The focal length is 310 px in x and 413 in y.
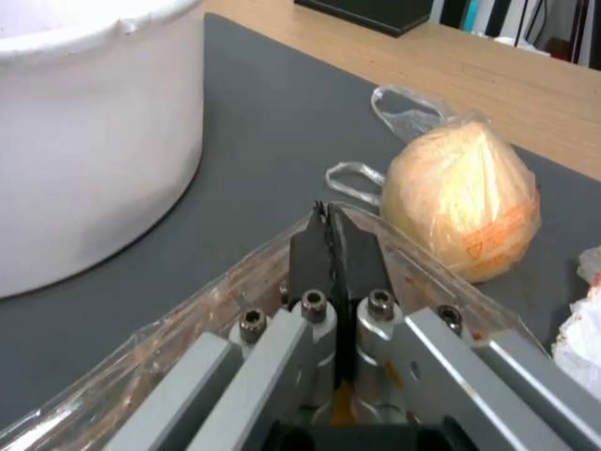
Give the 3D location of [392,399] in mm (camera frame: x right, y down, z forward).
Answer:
(28, 40, 91)

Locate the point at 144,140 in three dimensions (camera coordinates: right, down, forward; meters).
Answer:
(-0.078, -0.030, 0.151)

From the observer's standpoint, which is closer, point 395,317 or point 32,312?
point 395,317

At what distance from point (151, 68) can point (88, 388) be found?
0.345 ft

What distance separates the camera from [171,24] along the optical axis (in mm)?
138

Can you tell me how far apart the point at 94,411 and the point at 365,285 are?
11.4 cm

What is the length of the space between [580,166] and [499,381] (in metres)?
0.277

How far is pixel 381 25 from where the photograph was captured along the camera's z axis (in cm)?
44.2

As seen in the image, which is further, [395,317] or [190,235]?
[190,235]

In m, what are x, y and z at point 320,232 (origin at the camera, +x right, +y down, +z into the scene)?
(0.008, 0.003, 0.127)

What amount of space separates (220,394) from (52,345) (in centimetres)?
11.9

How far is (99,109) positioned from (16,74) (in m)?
0.028

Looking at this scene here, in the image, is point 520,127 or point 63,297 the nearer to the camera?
point 63,297

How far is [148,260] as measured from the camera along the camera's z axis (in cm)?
17.2

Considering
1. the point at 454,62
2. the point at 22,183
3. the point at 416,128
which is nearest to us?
the point at 22,183

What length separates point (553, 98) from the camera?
33.5cm

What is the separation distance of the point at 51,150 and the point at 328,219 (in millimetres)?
113

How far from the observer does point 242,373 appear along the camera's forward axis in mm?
69

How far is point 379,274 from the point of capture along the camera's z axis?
107 millimetres

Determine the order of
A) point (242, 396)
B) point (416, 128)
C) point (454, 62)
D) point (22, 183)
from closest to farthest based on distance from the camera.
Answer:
point (242, 396)
point (22, 183)
point (416, 128)
point (454, 62)

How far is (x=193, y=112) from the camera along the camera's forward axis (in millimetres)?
189

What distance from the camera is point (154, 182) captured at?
0.169 meters

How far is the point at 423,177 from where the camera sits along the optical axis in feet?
0.536
